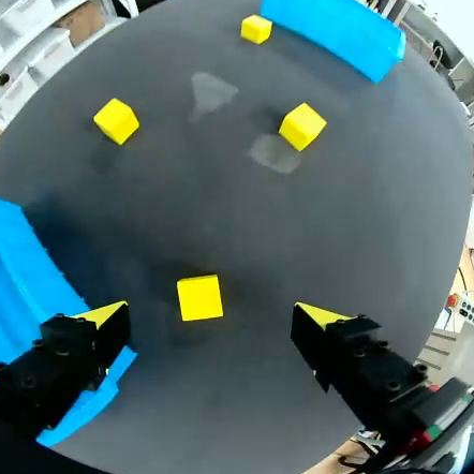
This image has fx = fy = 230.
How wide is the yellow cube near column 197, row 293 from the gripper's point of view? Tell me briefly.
The yellow cube near column 197, row 293: about 30 millimetres.

